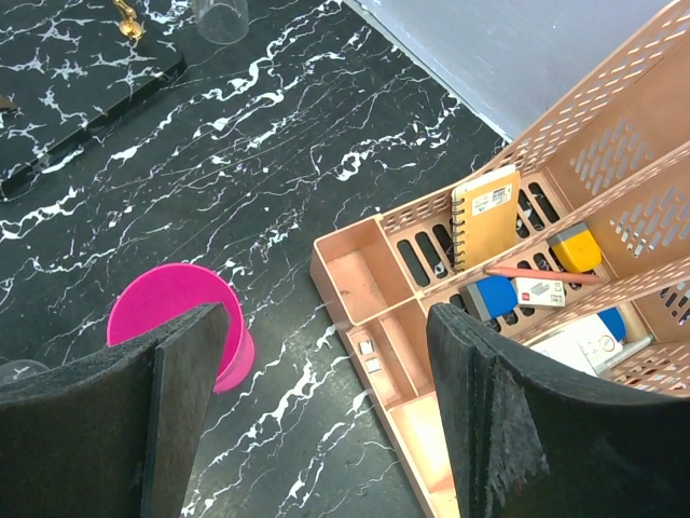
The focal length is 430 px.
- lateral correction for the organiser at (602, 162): right
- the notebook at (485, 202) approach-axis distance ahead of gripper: 23.4 centimetres
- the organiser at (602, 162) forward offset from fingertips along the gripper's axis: 27.6 centimetres
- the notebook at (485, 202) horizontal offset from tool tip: right by 15.3 centimetres
